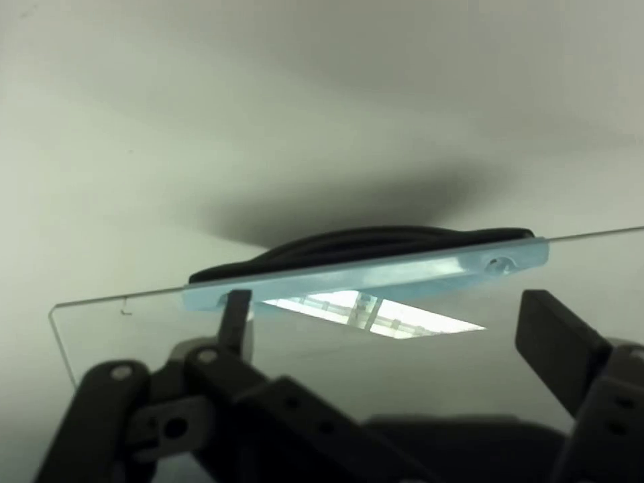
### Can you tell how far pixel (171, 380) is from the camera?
~11.2 centimetres

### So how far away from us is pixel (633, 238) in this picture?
~24.1 centimetres

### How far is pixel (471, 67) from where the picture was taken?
~21.2 centimetres

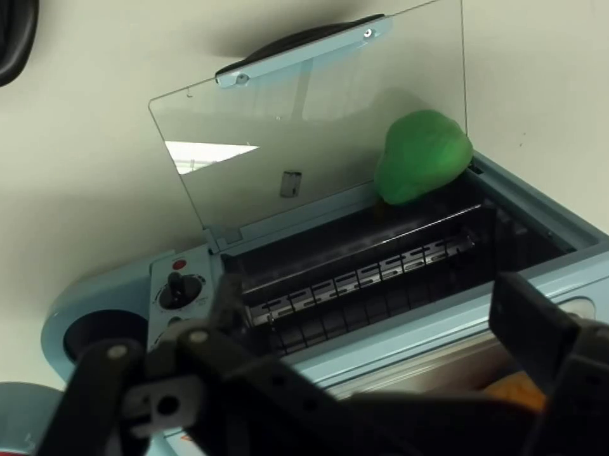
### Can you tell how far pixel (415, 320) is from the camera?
~30.3 centimetres

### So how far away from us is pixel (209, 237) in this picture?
~42.0 centimetres

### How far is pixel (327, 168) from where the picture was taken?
~45.7 centimetres

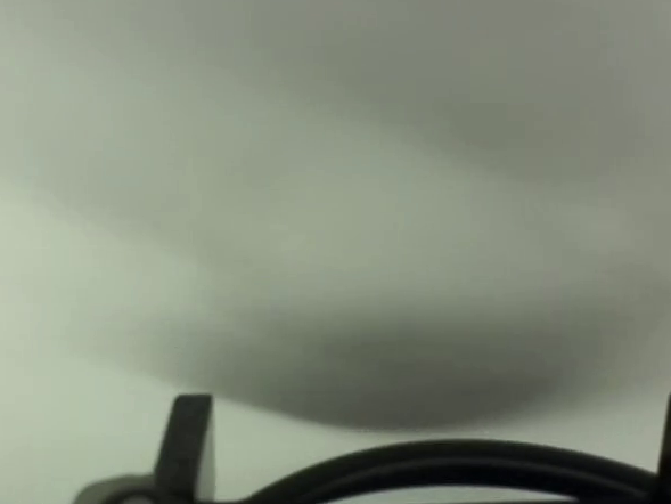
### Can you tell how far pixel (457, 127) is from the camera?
~18.9 centimetres

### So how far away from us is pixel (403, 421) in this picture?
~20.9 centimetres

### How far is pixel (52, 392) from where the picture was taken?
~20.0 centimetres

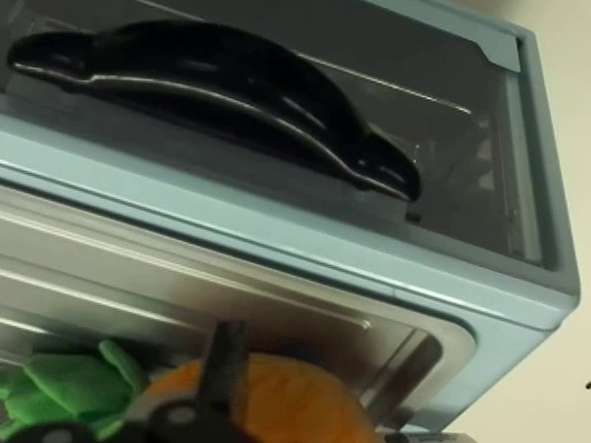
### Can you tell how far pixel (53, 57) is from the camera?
~22.2 centimetres

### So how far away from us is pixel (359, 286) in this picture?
~24.9 centimetres

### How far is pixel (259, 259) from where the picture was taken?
~24.6 centimetres

